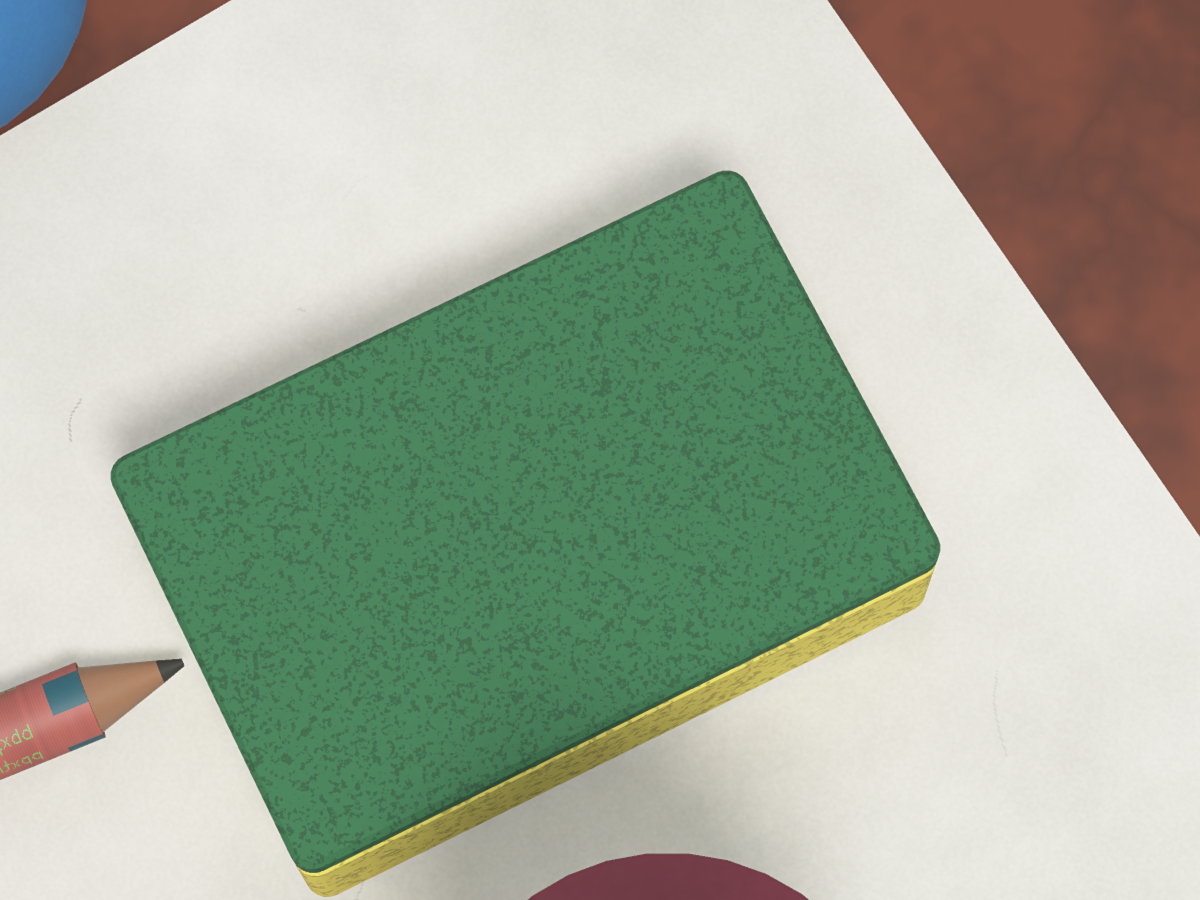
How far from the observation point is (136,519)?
58.8 centimetres

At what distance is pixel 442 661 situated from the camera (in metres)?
0.582

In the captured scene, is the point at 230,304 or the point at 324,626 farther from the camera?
the point at 230,304

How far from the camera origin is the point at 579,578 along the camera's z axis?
58.5 cm

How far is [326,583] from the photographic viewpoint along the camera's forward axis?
0.585 metres

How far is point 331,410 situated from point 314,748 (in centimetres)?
5.4

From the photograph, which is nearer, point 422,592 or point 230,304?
point 422,592

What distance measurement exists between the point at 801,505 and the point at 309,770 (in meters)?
0.087

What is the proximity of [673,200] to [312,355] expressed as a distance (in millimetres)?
71

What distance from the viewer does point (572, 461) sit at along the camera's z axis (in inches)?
23.23

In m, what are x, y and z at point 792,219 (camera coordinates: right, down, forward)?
(0.033, -0.039, 0.635)

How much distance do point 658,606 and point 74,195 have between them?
0.431 feet

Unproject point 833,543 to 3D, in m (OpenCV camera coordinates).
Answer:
(0.037, 0.015, 0.586)

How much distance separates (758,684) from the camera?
2.004 feet

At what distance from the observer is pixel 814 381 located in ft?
1.945

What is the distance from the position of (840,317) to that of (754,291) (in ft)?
0.123

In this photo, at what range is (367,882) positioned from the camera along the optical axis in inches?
23.90

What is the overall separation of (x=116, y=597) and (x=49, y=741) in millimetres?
30

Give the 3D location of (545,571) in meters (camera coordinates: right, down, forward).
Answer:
(-0.009, 0.019, 0.585)

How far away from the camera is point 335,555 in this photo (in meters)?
0.586
